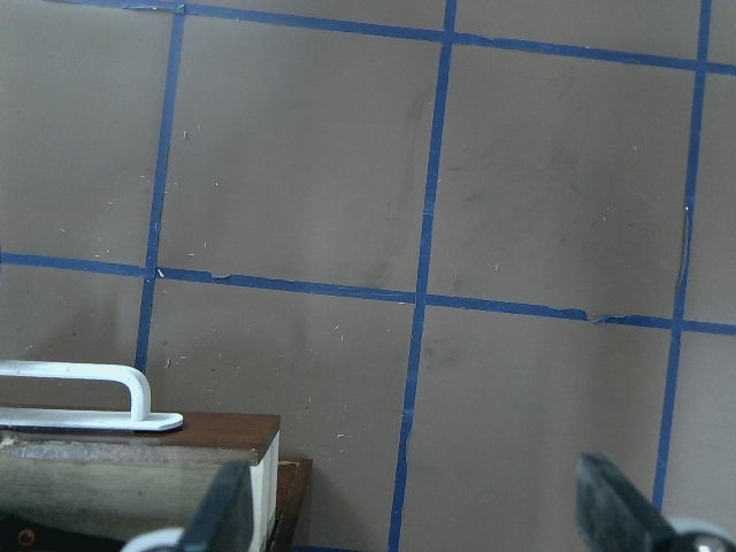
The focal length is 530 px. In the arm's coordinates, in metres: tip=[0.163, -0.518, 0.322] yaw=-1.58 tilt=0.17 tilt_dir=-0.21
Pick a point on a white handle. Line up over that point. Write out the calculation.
White handle: pixel (129, 376)
Where the gripper would land: (376, 362)
Offset right in the picture ≈ -0.168 m
Offset up in the picture ≈ 0.007 m (measured in the arm's xy plane; from this camera angle, the point appears below the landing spot)
Picture right, in the arm's axes = (cos(yaw), sin(yaw)) = (cos(-1.58), sin(-1.58)) = (-0.009, -1.000)
Picture up, in the arm's axes = (-sin(yaw), cos(yaw)) = (1.000, -0.009)
Move = offset right × picture right + offset up × picture up = -0.168 × (-0.009, -1.000) + 0.007 × (1.000, -0.009) = (0.009, 0.168) m
Goal = tip + move = (0.163, -0.518) + (0.009, 0.168) = (0.172, -0.350) m
Length of the move = √(0.009² + 0.168²) = 0.168 m
Lined up before moving (within 0.02 m)? 0.168 ≥ 0.02, so no
